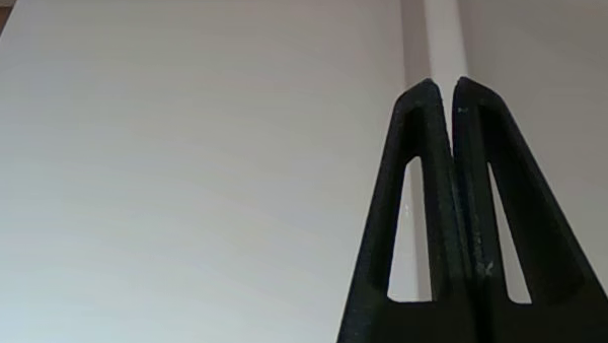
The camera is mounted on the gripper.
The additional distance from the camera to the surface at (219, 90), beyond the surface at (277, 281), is 6.6 centimetres.
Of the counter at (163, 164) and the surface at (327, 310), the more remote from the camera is the counter at (163, 164).
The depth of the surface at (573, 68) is 42.1 centimetres.
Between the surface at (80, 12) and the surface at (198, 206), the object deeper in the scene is the surface at (80, 12).
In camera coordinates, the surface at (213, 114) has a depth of 37.0 centimetres.
